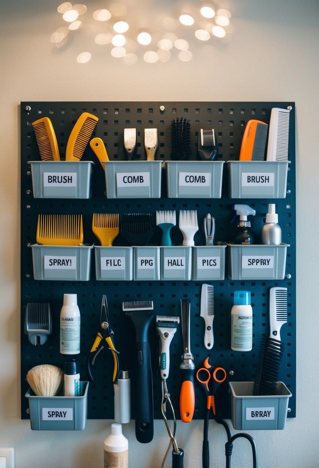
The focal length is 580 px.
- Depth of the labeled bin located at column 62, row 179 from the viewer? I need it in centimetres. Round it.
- 121 cm.
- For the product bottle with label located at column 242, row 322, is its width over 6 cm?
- Nope.
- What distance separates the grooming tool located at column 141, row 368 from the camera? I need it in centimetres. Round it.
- 123 cm.
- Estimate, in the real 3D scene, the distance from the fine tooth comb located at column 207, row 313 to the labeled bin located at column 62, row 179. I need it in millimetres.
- 428 mm.
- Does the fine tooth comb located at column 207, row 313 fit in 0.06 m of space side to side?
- Yep.
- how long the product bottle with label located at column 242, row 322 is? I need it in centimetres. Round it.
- 13 cm.
